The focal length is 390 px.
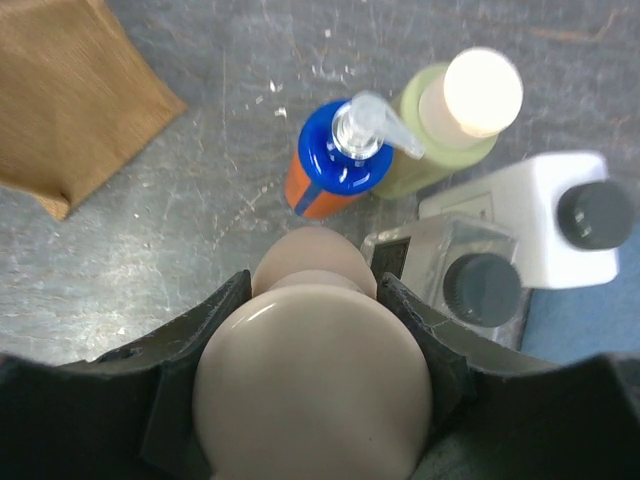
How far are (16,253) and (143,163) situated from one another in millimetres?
123

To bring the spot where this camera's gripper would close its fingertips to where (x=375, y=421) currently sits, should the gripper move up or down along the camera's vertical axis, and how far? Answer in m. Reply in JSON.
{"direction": "down", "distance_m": 0.023}

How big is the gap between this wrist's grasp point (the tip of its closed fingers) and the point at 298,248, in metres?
0.01

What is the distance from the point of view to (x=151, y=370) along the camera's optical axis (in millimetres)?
61

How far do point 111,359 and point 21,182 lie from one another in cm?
26.3

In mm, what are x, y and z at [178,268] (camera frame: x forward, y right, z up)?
(330, -120, -23)

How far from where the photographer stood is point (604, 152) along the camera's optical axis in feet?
1.33

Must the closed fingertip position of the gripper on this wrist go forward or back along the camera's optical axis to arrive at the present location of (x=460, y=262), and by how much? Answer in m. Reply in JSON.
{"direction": "forward", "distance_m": 0.038}

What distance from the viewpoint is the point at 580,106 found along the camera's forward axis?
404 mm

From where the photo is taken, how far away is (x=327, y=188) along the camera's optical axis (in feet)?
0.73

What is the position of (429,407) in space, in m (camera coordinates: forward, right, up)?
(0.078, 0.022, -0.033)

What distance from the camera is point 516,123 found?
0.39 m

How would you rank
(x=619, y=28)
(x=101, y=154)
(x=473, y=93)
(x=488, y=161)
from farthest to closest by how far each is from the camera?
(x=619, y=28)
(x=488, y=161)
(x=101, y=154)
(x=473, y=93)

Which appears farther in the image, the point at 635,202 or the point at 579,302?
the point at 635,202

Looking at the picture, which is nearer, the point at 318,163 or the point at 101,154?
the point at 318,163

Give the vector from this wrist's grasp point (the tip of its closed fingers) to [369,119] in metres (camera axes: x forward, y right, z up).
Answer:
(0.028, 0.024, 0.072)

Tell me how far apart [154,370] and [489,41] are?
0.45 m

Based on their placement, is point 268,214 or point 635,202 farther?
point 635,202

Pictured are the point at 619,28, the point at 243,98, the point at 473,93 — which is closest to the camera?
the point at 473,93

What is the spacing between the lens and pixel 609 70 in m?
0.41

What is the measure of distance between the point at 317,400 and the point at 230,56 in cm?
34.1

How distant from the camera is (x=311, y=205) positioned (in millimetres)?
284

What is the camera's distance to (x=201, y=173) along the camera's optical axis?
338 millimetres

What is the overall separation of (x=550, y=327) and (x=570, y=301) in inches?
1.18

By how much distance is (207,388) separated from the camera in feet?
0.26

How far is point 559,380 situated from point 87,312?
13.89 inches

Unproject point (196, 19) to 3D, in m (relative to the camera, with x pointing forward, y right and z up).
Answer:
(0.346, -0.110, 0.198)
